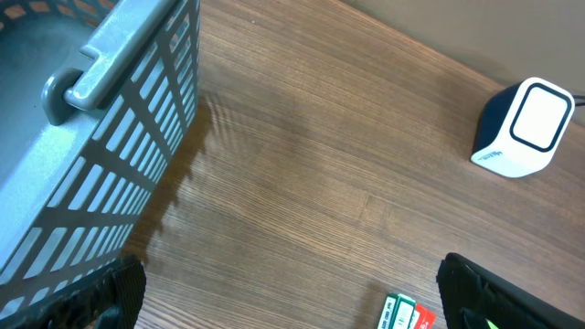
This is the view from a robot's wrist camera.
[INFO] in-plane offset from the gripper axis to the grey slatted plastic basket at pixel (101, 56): left by 0.077 metres, up by 0.060 metres
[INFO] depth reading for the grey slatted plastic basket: 0.119 metres
